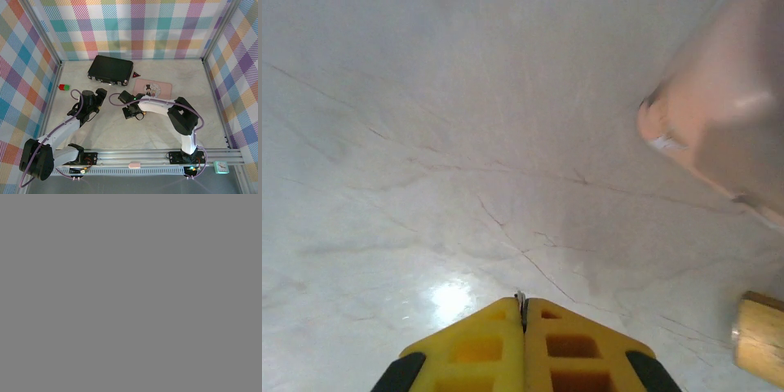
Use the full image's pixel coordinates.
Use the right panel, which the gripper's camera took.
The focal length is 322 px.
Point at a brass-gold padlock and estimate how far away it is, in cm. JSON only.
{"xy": [759, 338], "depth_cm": 11.2}
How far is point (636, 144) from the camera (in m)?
0.126
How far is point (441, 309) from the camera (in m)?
0.149
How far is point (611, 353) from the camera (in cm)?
6.3
